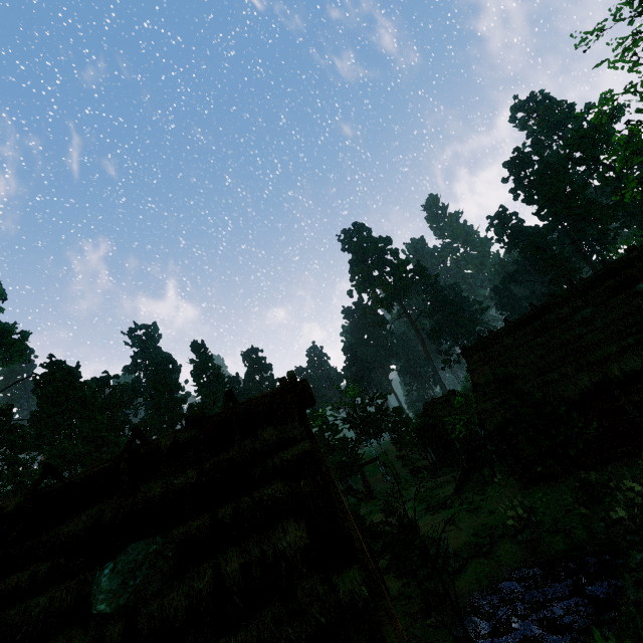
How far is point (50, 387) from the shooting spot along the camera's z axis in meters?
42.1

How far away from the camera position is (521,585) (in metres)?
11.9

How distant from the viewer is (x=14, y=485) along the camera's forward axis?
35.0 meters

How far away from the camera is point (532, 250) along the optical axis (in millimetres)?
66062

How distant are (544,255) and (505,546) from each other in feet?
223

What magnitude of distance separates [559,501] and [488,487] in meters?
5.08

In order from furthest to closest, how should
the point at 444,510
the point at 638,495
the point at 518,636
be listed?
the point at 444,510
the point at 638,495
the point at 518,636

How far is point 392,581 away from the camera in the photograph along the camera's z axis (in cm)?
1461

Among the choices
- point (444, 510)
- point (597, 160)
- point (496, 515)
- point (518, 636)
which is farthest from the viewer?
point (597, 160)

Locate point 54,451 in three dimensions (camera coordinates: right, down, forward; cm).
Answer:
(-3052, 1488, 3678)

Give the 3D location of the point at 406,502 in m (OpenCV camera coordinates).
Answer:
(6.62, 14.14, 25.06)

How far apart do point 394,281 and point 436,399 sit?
43.6 meters

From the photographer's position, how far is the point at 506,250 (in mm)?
74438

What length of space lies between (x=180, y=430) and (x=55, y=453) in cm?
4284

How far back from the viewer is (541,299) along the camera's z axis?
6594cm

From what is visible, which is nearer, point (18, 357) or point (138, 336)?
point (18, 357)

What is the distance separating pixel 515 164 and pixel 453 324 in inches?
1427

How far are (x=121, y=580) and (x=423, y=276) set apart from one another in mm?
74446

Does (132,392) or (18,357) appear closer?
(18,357)

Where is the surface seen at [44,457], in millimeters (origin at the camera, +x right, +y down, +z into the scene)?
(-35191, 17308, 40875)

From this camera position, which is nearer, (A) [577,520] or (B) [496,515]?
(A) [577,520]

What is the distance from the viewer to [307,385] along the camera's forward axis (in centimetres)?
704

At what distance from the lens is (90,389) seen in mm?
43625
